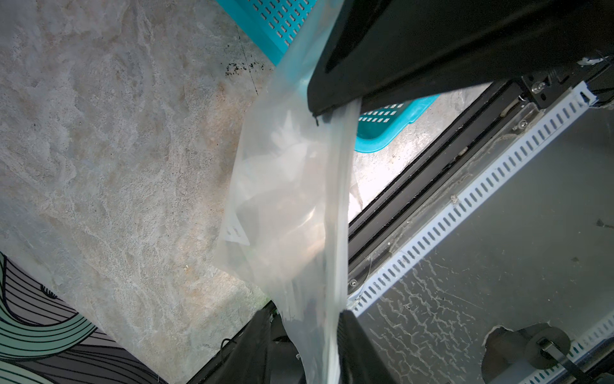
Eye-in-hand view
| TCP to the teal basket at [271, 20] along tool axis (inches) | 12 |
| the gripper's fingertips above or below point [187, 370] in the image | above |
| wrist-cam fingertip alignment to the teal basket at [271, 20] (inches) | 2 to the left, then 6 up |
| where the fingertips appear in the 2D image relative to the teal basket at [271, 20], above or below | below |
